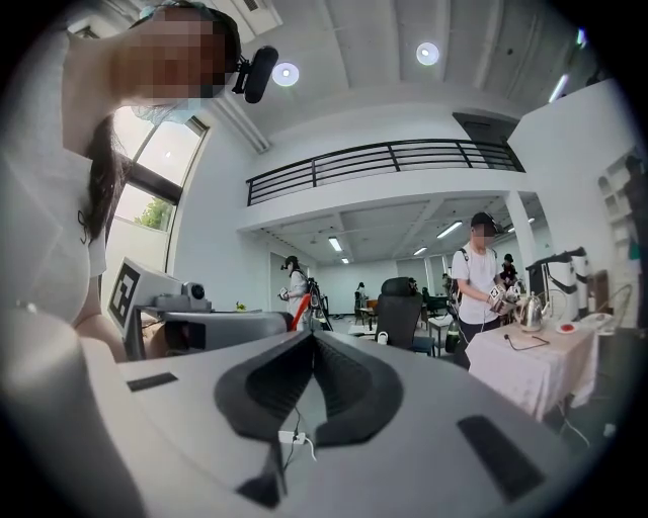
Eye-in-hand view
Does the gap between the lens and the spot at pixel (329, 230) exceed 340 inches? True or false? False.
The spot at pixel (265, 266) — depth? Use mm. The spot at pixel (265, 266) sits 3608 millimeters from the camera.
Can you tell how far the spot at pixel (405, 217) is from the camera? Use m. The spot at pixel (405, 217) is at a depth of 3.091 meters.
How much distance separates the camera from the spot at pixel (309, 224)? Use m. Looking through the camera, the spot at pixel (309, 224) is about 3.397 meters away.
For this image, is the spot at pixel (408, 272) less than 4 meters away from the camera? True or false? False.
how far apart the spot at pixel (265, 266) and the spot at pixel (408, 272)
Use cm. The 3D distance between the spot at pixel (265, 266) and the spot at pixel (408, 272) comes to 470.9 centimeters.
